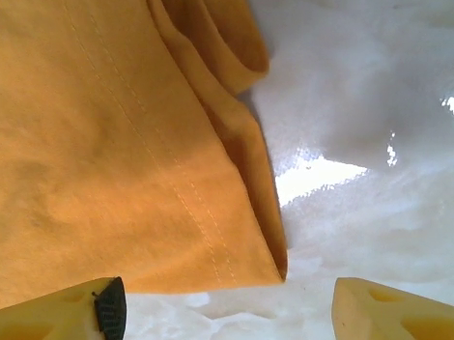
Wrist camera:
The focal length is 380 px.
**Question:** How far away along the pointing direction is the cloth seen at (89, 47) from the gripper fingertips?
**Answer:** about 5.5 centimeters

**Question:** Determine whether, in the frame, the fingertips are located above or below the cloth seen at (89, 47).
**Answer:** below

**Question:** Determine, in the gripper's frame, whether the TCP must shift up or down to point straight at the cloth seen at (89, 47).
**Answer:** up

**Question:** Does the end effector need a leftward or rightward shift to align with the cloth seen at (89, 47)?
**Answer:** left

